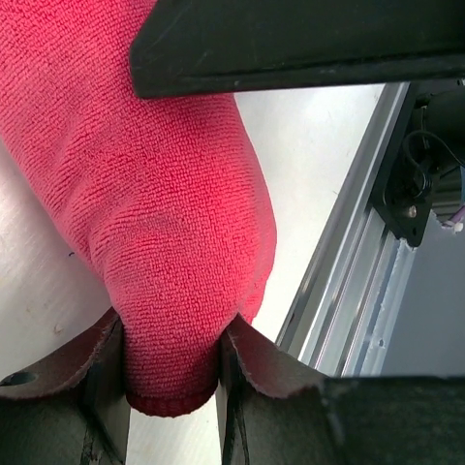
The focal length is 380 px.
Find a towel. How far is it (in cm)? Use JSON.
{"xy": [152, 193], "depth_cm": 10.2}
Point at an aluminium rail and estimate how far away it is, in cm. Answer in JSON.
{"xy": [366, 271], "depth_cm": 27.8}
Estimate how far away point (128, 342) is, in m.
0.108
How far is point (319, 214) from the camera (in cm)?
25.1
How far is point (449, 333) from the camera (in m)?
0.359
